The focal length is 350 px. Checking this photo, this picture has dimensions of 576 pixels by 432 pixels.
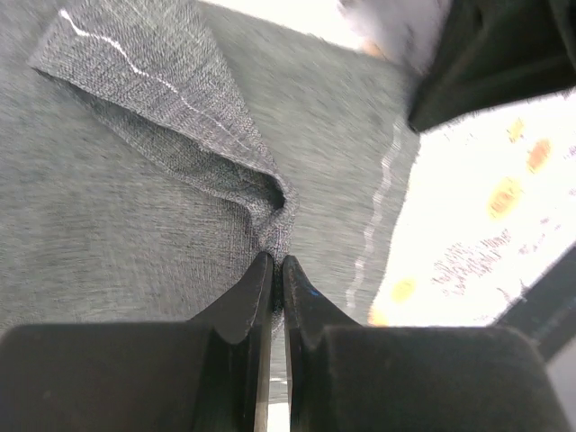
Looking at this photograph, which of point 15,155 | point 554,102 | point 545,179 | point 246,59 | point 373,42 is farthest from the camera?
point 545,179

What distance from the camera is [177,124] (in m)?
0.14

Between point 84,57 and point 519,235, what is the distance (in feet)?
1.08

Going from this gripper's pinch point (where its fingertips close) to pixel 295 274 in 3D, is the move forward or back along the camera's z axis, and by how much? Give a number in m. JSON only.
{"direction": "back", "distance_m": 0.035}

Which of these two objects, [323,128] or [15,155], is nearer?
[15,155]

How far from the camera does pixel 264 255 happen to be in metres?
0.14

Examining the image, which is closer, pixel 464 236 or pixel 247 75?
pixel 247 75

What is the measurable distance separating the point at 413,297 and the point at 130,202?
222 millimetres

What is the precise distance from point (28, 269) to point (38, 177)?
0.129 feet

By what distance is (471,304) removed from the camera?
30.6cm

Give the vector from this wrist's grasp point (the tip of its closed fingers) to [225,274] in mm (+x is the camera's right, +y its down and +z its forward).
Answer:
(-26, 10, 27)

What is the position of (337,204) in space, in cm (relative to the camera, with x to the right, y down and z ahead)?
(3.5, -0.9, 21.8)

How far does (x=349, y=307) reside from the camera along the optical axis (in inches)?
9.83

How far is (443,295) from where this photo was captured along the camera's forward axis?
28.9 cm

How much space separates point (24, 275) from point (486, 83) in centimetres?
23.1

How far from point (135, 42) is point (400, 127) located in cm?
15.6

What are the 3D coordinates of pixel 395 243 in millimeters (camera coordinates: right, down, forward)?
(81, 17, 250)

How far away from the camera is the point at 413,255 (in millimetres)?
260

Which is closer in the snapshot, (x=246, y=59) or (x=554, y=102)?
(x=246, y=59)

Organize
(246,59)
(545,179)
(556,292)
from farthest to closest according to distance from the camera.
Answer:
(556,292) → (545,179) → (246,59)

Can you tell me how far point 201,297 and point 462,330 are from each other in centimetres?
15.7

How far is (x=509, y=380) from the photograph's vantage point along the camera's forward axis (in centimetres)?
3.1

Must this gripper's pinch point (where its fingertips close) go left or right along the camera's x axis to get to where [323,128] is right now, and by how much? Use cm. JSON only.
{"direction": "right", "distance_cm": 2.6}

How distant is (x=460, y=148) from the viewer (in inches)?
9.46

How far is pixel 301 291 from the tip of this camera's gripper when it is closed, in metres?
0.05

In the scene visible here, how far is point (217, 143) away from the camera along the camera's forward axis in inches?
5.66

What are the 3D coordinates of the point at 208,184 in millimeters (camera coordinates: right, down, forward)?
(-31, -15, 153)
